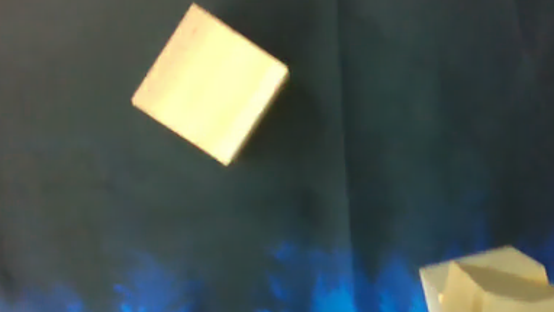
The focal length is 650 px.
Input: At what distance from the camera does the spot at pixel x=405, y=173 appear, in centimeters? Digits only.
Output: 40.6
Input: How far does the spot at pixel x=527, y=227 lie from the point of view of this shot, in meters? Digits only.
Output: 0.406
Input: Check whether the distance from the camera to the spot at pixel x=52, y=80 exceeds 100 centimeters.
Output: No.
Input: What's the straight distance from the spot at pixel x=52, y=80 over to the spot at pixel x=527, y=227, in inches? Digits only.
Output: 12.1
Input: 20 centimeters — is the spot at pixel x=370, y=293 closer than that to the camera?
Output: No.
